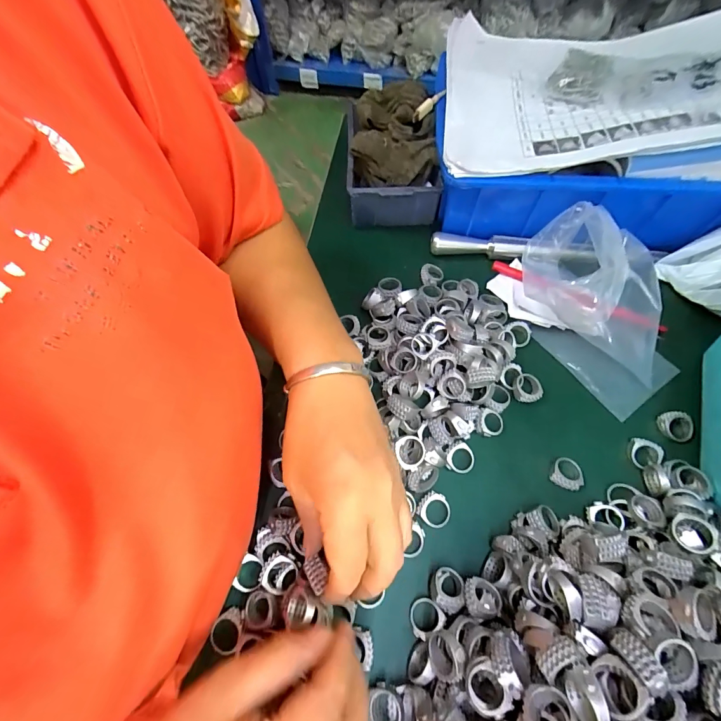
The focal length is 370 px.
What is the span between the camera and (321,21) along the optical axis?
2021 mm

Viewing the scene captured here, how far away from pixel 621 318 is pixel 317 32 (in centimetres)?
242.3

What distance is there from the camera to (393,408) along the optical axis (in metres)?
0.287

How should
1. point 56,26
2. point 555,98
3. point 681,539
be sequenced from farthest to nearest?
point 555,98
point 681,539
point 56,26

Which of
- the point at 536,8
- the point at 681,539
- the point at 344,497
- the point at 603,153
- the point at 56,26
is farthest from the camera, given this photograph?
the point at 536,8

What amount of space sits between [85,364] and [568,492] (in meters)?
0.319

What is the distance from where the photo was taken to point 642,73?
1.061 feet

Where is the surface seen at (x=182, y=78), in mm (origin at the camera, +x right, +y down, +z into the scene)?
(-82, -129, 170)

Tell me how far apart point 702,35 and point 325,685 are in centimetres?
59.6

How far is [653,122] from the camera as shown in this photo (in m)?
0.297

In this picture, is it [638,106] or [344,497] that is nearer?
[344,497]

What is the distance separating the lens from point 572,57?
35.5 cm

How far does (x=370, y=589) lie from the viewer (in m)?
0.214

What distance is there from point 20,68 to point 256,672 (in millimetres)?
256

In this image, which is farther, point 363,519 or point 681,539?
point 681,539

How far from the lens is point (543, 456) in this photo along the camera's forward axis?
30.3 centimetres

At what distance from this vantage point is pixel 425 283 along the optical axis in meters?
0.367

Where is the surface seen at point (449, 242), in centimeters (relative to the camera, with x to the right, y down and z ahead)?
(9.0, -11.9, 37.5)

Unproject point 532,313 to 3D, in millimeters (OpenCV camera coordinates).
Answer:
(159, -44, 343)

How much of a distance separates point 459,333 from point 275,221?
16.8cm

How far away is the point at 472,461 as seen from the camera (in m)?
0.295

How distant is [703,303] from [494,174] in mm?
225

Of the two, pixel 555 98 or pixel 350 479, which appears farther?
pixel 555 98
